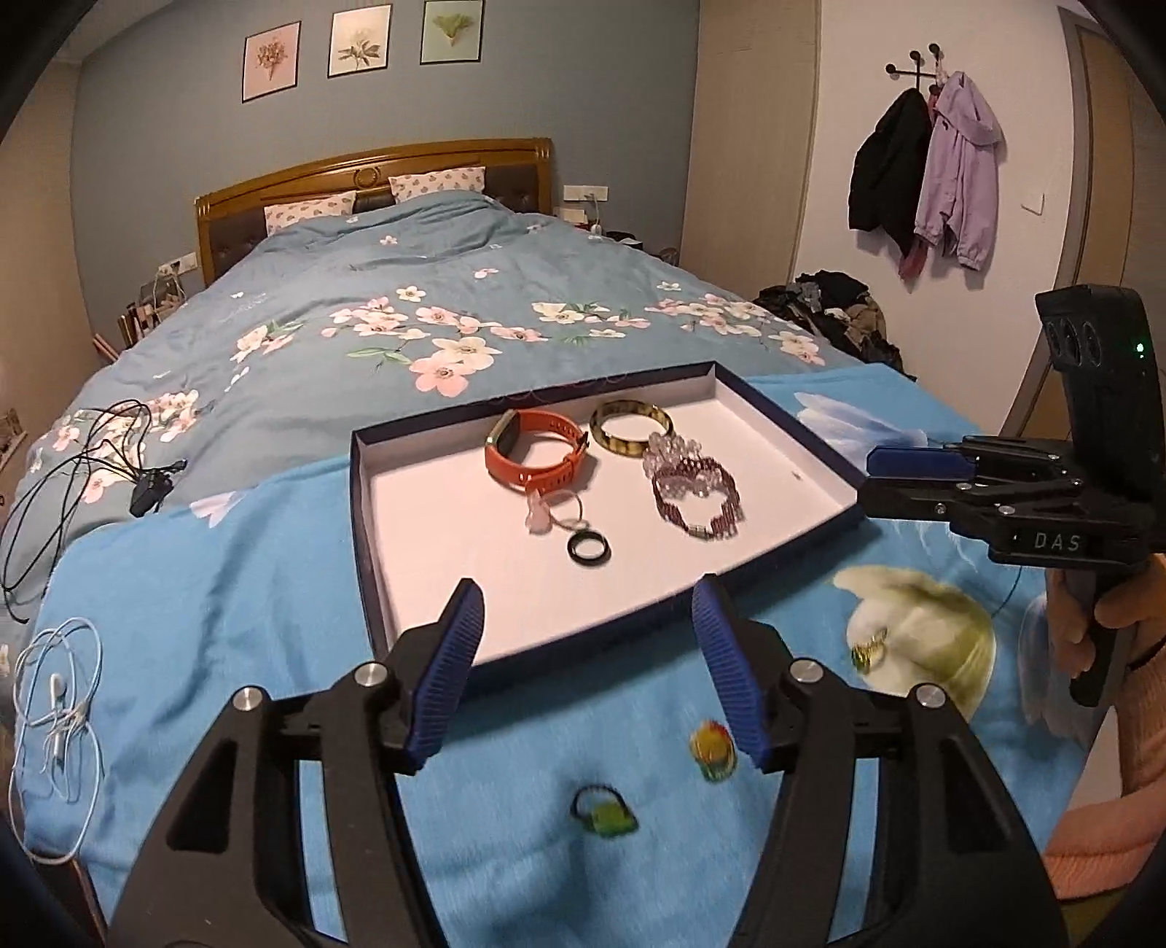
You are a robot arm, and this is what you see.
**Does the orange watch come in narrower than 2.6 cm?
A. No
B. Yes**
A.

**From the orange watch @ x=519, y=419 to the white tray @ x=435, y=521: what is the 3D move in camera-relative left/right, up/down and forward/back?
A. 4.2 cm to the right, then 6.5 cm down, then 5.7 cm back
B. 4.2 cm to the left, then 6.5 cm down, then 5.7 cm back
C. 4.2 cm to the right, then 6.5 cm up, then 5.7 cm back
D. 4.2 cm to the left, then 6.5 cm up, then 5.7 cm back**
B.

